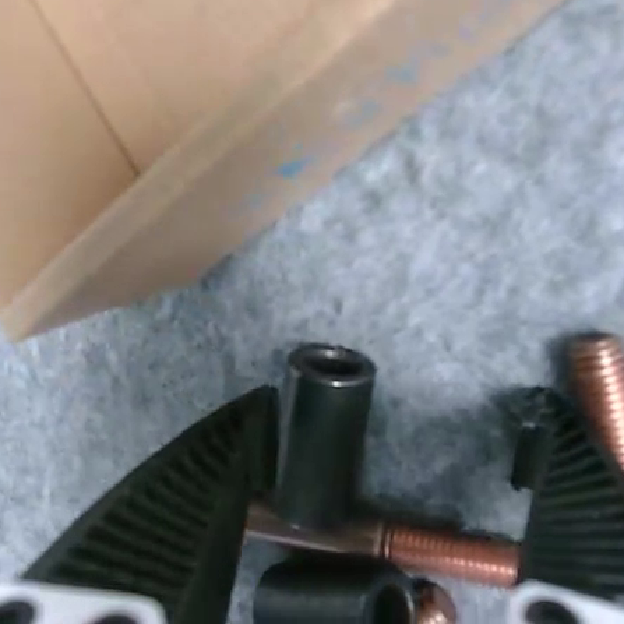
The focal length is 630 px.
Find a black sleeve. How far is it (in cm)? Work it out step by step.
Position in the image: (323, 436)
Edge pixels: (307, 527), (333, 346)
Apparent size = √((333 − 307)² + (527 − 346)²) = 183 px
True size ≈ 3.6 cm
Depth = focal length × true size / apparent size = 630 × 3.6 / 183 = 12.4 cm
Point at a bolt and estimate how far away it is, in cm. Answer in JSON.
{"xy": [455, 553], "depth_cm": 12.2}
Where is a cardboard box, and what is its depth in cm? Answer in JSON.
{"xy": [129, 122], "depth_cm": 13.4}
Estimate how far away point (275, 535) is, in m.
0.137
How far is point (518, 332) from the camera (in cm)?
11.0
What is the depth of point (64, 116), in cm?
13.3
